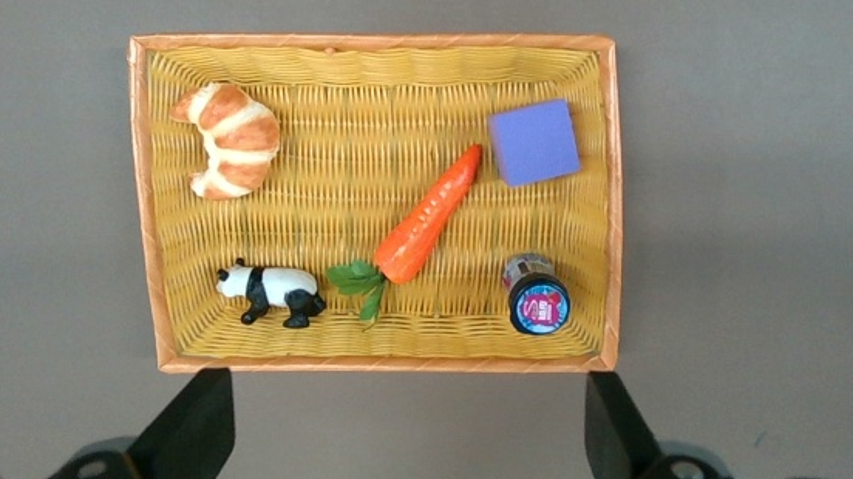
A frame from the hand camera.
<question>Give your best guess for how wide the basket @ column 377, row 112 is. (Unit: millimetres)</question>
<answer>276 millimetres</answer>
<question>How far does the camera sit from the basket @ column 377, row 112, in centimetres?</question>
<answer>54.3 centimetres</answer>
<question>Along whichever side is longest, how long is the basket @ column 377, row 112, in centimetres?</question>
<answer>39.6 centimetres</answer>
